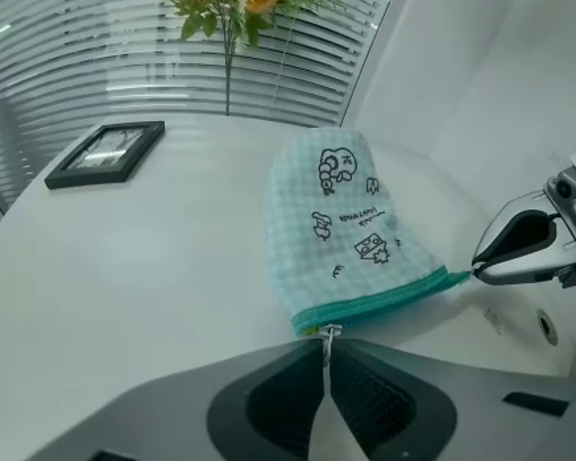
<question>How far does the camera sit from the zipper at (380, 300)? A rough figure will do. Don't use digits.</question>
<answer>twelve centimetres</answer>
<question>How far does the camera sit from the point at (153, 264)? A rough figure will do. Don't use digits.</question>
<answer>fourteen centimetres</answer>
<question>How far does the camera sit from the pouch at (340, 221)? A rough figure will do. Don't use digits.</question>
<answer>sixteen centimetres</answer>
